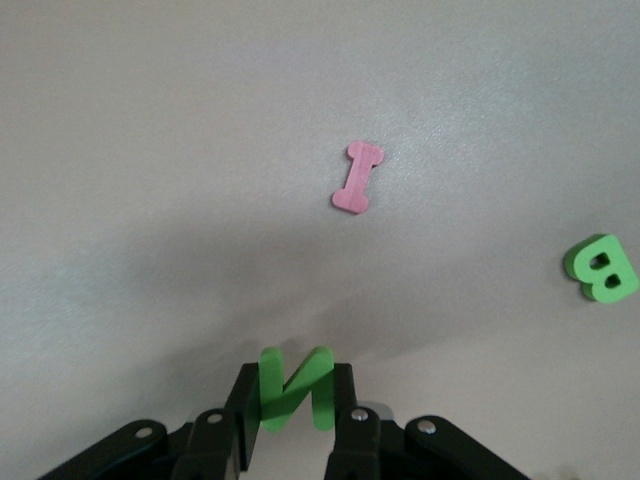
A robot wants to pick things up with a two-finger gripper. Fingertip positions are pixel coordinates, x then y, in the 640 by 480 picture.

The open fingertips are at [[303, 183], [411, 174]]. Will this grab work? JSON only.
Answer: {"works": true}

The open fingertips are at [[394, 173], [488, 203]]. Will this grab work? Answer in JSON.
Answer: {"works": false, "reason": "misses"}

